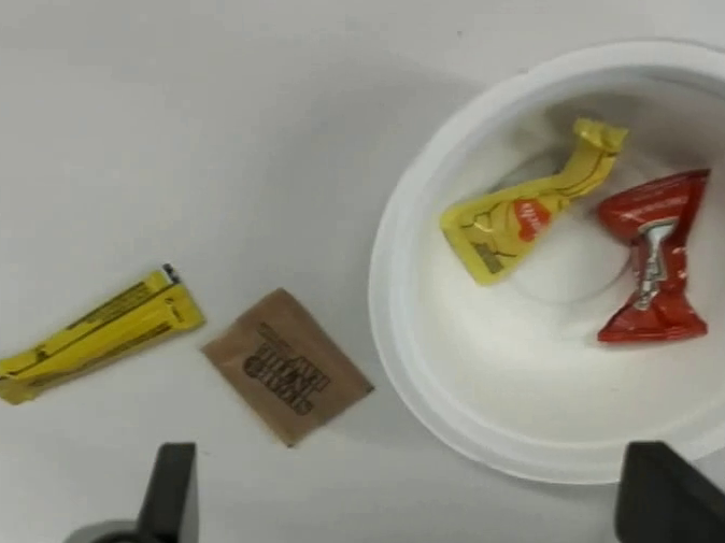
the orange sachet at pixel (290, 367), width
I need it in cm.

~6.3 cm.

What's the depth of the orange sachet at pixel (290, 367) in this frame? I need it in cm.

~34.2 cm.

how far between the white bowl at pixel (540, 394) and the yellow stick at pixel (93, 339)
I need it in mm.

~189 mm.

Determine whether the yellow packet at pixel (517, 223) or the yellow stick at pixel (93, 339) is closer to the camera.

The yellow packet.

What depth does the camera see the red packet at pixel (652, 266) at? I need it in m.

~0.301 m.

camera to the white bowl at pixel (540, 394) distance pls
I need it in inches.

~12.4 in.

